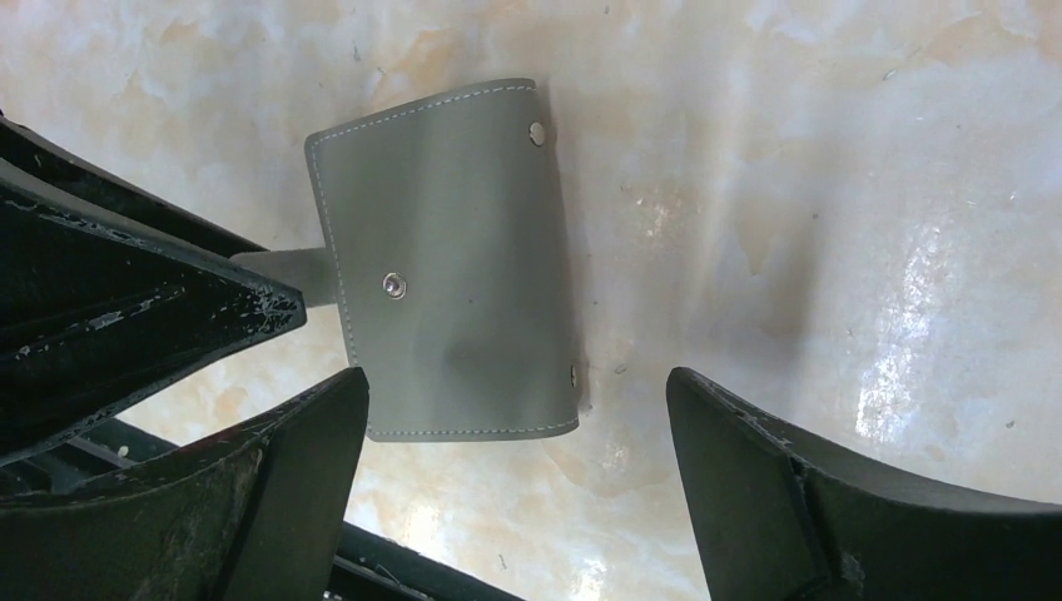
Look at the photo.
Find the true width of the grey card holder. I need it in cm. 7.8
